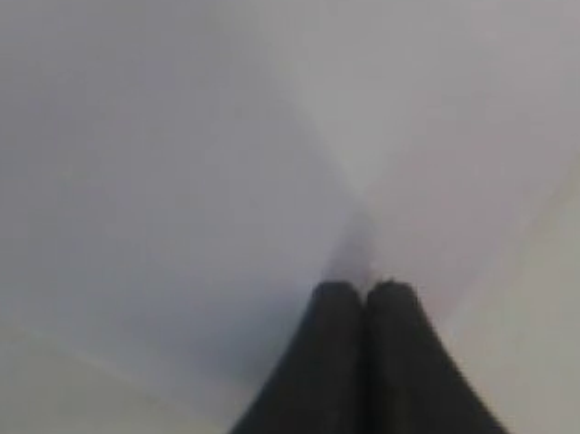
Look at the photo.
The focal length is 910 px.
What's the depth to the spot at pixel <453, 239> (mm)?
128 mm
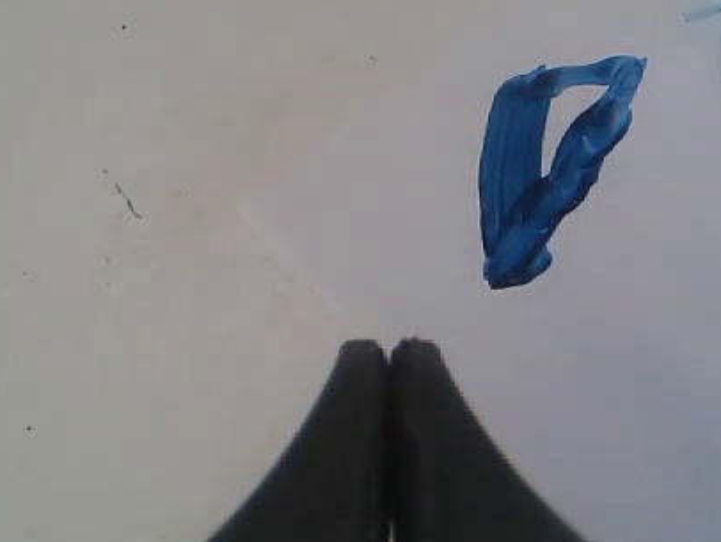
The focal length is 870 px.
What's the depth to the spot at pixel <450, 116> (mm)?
427 mm
